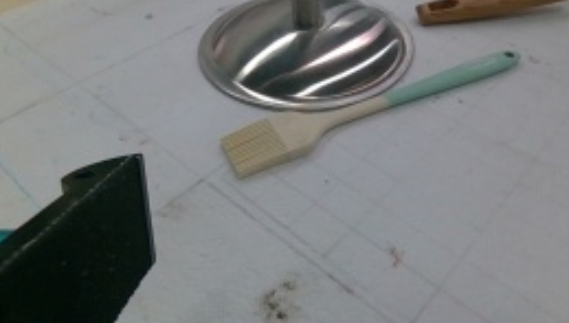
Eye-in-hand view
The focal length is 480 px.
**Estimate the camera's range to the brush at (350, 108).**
About 27.6 cm

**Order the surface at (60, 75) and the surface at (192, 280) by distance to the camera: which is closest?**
The surface at (192, 280)

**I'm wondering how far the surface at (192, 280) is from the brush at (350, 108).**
About 13.0 cm

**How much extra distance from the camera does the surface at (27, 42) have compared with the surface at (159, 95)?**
About 5.2 cm

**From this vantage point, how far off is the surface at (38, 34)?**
About 36.4 cm

